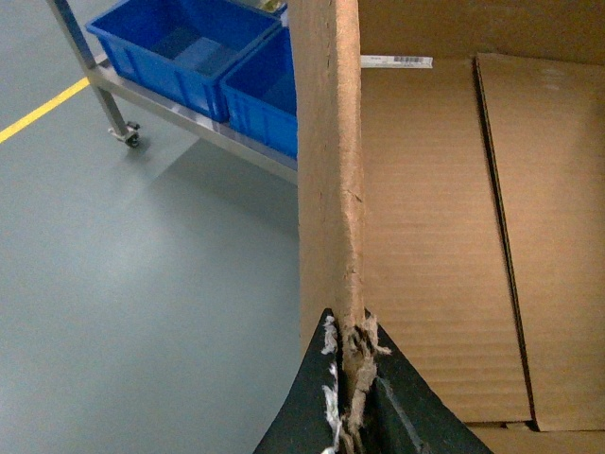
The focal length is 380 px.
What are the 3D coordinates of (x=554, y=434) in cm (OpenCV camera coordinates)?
(15.2, 12.5, 23.8)

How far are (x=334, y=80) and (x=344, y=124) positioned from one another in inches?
0.53

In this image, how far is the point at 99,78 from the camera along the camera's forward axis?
3.969ft

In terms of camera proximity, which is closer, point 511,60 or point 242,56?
point 511,60

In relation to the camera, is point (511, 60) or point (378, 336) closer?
point (378, 336)

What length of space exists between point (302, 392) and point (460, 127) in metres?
0.29

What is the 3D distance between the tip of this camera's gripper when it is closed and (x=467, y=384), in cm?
18.9

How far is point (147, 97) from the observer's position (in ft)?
3.78

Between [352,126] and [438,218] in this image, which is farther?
[438,218]

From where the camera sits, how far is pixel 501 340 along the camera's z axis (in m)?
0.26

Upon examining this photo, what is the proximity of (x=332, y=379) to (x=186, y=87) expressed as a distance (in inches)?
45.00

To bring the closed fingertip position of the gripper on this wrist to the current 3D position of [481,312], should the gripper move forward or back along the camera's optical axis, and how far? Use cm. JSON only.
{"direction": "forward", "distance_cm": 16.2}

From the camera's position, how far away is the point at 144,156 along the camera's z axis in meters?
1.57

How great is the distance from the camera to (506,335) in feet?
0.85

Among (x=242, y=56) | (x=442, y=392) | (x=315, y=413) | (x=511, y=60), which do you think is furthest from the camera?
(x=242, y=56)

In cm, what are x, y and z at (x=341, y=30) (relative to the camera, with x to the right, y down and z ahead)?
(0.7, -4.6, 8.5)

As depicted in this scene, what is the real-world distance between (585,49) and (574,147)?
0.283ft

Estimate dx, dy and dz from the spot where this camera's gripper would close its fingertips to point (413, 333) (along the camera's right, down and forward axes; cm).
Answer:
(5.9, 4.2, 15.5)

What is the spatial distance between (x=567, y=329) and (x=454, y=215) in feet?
0.36

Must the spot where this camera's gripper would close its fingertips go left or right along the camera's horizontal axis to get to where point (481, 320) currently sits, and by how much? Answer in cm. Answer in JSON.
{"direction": "right", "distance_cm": 10.7}

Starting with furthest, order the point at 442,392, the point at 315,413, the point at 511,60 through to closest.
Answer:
the point at 511,60
the point at 442,392
the point at 315,413

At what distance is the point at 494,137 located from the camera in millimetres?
296

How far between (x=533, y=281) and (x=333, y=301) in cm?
23.4

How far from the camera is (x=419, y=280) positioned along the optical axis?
0.874 feet

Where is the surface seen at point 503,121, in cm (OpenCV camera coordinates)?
(15.2, -9.1, 30.1)

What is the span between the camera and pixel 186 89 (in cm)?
107.0

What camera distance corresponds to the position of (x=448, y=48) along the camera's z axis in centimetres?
31.3
